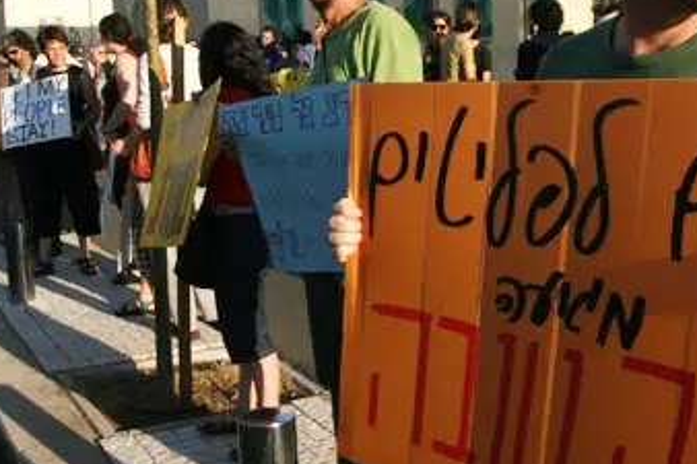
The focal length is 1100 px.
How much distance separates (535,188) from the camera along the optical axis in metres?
1.92

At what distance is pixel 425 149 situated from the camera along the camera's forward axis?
217 centimetres

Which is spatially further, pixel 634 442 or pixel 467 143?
pixel 467 143

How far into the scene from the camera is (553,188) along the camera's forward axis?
1.89 m

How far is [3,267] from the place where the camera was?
9432 millimetres

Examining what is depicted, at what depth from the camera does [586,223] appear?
5.99 feet

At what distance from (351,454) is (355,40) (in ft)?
4.97

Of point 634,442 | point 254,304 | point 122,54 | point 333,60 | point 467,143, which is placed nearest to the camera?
point 634,442

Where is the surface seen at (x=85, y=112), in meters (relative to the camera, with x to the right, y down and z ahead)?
(-2.00, -0.91, 8.35)

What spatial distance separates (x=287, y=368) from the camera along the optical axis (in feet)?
20.2

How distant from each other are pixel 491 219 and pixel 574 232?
0.68 ft

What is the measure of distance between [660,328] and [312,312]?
2007mm

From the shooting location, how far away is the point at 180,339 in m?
5.23

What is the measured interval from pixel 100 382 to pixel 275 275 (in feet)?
3.79

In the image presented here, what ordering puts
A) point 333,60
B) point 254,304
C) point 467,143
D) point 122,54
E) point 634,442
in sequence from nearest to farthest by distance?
point 634,442 < point 467,143 < point 333,60 < point 254,304 < point 122,54

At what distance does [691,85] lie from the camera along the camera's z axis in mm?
1664

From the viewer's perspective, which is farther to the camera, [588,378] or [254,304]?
[254,304]

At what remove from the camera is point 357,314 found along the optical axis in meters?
2.31

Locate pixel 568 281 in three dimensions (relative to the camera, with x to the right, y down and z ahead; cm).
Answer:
(37, 8, 186)

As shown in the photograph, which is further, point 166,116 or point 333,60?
point 166,116

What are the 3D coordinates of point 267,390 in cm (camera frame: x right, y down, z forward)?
(-32, 62, 431)

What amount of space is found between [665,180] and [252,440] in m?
1.96

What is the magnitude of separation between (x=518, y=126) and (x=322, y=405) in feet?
11.8
